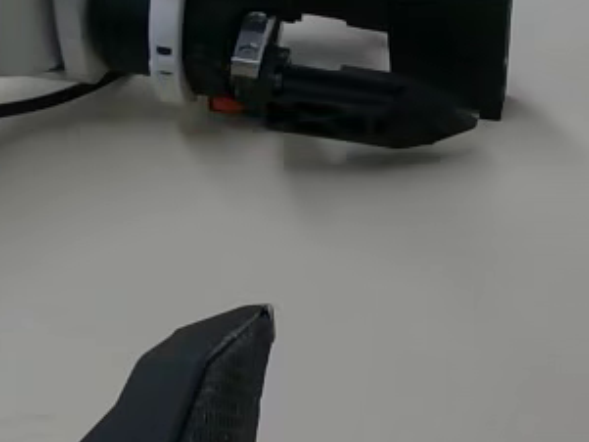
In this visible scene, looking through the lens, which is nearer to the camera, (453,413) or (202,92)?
(453,413)

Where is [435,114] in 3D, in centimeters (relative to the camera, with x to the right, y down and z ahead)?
(5.0, -3.8, 27.3)

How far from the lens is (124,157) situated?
31.5cm

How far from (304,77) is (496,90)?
0.243 ft

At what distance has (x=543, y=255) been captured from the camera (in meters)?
0.248

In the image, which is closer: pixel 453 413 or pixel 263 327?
pixel 263 327

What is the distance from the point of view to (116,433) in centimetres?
7.0

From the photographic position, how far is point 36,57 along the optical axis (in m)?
0.302

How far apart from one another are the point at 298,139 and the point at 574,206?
0.359 feet

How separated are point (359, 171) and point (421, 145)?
0.027 metres

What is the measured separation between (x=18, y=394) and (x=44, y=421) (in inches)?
0.58

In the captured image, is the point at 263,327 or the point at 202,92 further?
the point at 202,92

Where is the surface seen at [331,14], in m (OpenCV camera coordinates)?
(0.016, -0.082, 0.314)

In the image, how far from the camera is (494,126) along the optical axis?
29.9cm

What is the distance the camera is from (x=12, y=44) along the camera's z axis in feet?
0.971

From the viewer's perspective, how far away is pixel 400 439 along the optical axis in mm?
209

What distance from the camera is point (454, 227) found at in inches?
10.38

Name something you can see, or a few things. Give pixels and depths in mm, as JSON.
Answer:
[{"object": "box", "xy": [451, 24], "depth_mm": 281}]
